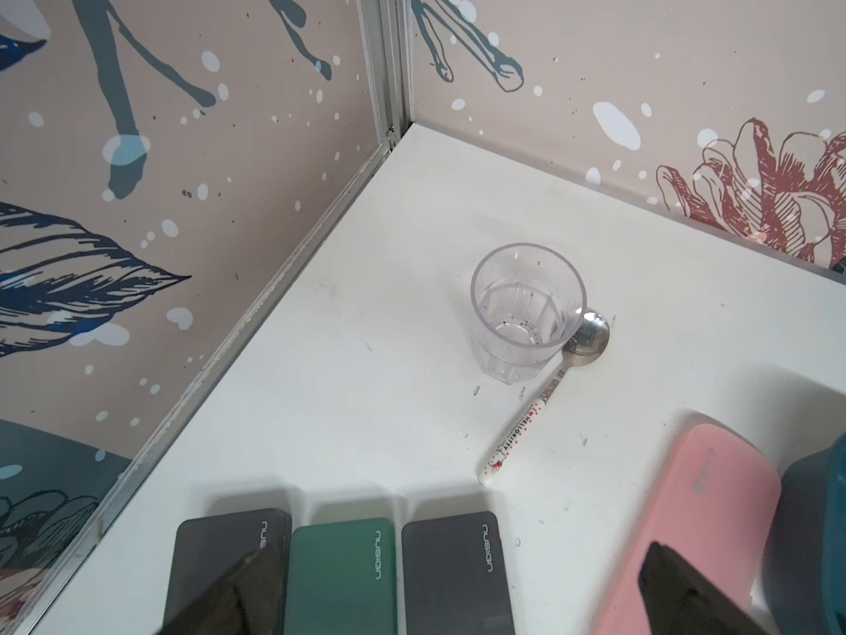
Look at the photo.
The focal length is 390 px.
1. Which way should I slide the picture under the crop box to centre the pink case at 710,511, left or right?
Left
2. Suppose another picture is butted against this photo's left edge. Is the pink case at 710,511 nearer that shared border than the opposite edge?
No
